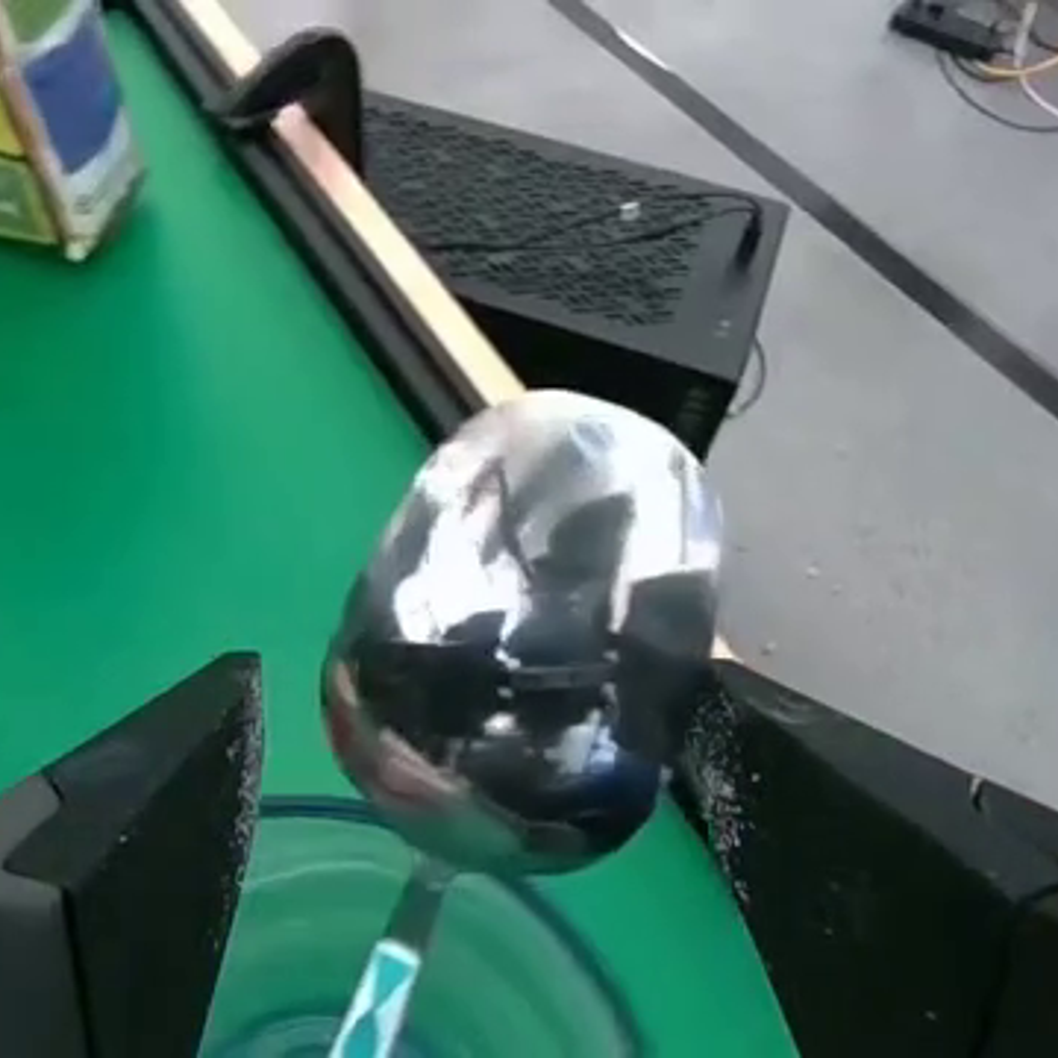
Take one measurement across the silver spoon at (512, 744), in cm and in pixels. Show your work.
Real span ≈ 4.0 cm
Endpoints: (328, 671), (656, 802)
Span in the image = sqrt((656 - 328)^2 + (802 - 671)^2) = 353 px
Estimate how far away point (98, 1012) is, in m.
0.065
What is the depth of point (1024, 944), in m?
0.059
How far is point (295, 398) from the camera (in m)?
0.356
